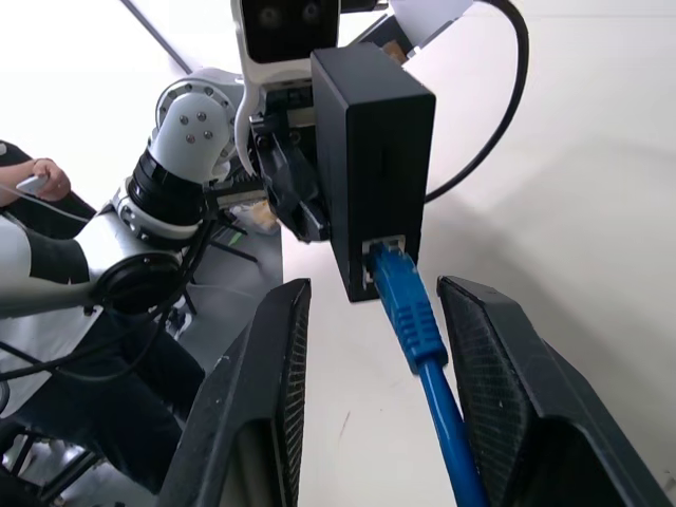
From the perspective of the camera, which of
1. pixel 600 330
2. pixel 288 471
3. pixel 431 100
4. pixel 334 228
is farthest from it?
pixel 600 330

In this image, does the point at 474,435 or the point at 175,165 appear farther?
the point at 175,165

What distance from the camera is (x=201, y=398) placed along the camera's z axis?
63 millimetres

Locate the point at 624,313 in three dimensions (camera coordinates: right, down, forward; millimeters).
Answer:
(135, 28, 190)

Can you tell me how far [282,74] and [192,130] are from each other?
10.6 centimetres

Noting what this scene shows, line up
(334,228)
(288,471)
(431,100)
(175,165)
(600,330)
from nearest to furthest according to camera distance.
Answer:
(288,471) → (431,100) → (334,228) → (600,330) → (175,165)

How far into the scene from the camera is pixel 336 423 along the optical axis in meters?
0.252

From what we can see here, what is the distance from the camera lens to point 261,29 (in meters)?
0.159

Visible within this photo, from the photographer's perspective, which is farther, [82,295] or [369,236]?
[82,295]

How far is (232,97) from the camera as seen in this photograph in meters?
0.259

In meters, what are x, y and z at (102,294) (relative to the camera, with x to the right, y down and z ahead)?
(-0.160, 0.029, 0.289)

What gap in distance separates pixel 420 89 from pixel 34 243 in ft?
0.908

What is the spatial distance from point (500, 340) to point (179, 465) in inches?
2.02

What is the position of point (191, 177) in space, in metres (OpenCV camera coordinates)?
(-0.093, -0.050, 0.276)

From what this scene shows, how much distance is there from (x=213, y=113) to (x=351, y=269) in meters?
0.175

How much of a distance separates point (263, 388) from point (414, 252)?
0.077 m

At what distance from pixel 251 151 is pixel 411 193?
113mm

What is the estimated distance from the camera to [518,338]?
0.068 meters

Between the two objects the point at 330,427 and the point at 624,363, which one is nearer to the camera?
the point at 624,363

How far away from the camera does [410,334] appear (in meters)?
0.100

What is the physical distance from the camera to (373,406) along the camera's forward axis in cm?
24.3

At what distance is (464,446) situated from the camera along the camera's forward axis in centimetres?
7.6

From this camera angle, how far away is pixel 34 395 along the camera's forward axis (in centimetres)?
82.5
